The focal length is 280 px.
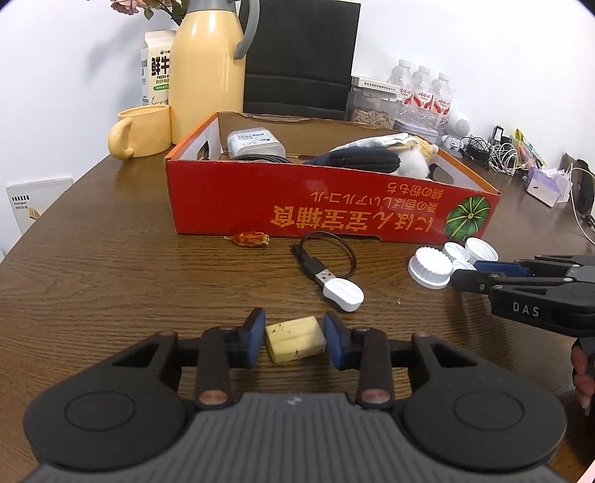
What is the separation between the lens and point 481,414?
0.145 ft

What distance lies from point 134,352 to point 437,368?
0.314ft

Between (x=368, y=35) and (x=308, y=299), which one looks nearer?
(x=308, y=299)

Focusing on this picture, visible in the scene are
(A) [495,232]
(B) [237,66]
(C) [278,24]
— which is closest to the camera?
(A) [495,232]

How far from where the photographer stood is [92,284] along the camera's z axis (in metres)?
0.18

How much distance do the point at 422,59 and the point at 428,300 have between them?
70.7 cm

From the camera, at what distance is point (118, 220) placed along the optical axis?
0.809ft

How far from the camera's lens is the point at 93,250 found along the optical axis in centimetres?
20.6

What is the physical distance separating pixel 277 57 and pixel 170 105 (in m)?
0.25

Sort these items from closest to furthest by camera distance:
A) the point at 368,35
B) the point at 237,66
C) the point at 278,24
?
the point at 237,66 → the point at 278,24 → the point at 368,35

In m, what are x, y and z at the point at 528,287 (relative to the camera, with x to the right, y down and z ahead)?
(0.147, 0.025, 0.128)

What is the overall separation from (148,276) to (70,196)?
9.07 inches

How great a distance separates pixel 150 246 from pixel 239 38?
37.5cm

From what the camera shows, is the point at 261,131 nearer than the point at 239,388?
No

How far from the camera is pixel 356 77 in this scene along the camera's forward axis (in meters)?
0.49

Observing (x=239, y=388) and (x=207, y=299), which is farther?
(x=207, y=299)

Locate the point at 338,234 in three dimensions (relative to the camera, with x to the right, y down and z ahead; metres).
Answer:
(0.041, -0.013, 0.259)

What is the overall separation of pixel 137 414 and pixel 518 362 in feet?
0.80

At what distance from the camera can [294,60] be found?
0.49 meters

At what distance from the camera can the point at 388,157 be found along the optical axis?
23.5 cm

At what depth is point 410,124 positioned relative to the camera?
58.9 cm

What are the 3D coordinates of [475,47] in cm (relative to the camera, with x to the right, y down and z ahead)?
(53.2, -59.3, 52.7)

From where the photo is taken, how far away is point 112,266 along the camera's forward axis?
194mm
